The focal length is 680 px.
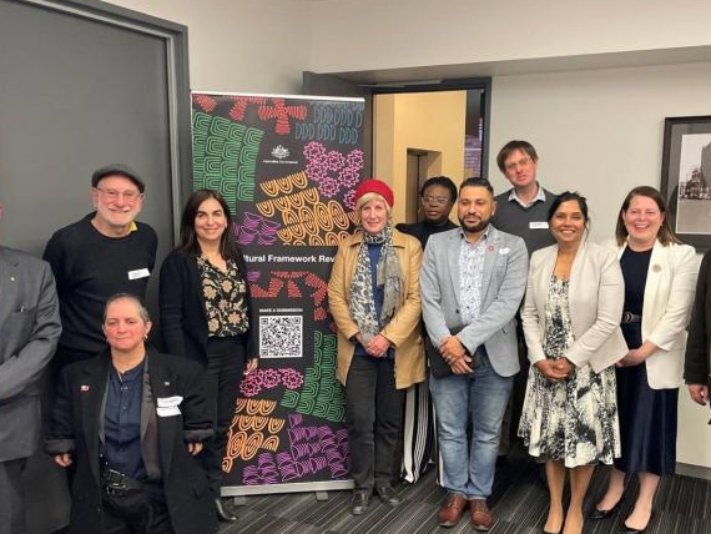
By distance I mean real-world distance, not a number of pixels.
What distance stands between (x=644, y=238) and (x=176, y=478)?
2.13 metres

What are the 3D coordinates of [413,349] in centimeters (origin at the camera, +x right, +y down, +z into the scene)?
(28, 40, 325)

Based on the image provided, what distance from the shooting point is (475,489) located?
3.15 m

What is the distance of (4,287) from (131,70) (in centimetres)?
144

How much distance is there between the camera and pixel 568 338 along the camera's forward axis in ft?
9.13

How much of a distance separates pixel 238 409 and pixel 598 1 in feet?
9.14

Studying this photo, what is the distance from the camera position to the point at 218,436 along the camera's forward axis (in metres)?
3.18

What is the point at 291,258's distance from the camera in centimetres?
333

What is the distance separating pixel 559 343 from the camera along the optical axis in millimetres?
2798

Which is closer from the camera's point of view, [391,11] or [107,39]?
[107,39]

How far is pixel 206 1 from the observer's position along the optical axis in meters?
3.66

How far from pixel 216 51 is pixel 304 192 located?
1015mm

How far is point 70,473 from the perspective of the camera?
2681 mm

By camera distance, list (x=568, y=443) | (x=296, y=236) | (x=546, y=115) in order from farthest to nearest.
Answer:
(x=546, y=115) → (x=296, y=236) → (x=568, y=443)

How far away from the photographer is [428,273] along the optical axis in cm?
305

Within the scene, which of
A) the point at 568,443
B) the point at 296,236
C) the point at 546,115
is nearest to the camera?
the point at 568,443

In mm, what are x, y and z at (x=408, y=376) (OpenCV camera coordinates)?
(256, 527, 3241)

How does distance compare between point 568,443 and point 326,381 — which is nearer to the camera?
point 568,443

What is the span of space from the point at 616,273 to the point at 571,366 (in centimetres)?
42

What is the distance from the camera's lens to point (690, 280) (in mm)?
2784

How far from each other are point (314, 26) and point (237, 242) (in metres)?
1.91

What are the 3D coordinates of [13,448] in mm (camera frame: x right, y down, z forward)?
(-1162, 619, 2335)

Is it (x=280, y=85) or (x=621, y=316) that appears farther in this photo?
(x=280, y=85)
